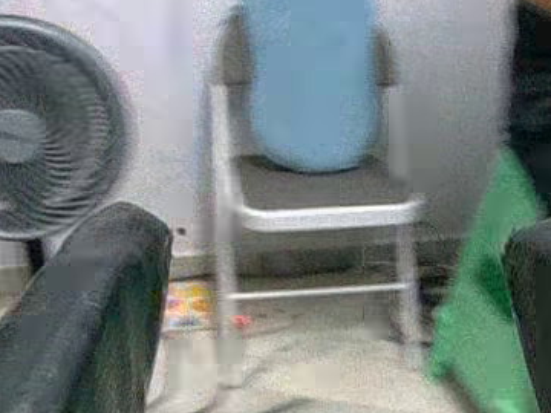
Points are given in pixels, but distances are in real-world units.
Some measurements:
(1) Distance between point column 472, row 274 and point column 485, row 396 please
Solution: 20.3 centimeters.
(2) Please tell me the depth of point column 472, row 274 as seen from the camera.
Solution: 107.1 centimeters.
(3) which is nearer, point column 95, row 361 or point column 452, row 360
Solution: Point column 95, row 361.
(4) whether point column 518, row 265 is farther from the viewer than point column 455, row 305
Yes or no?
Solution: No.
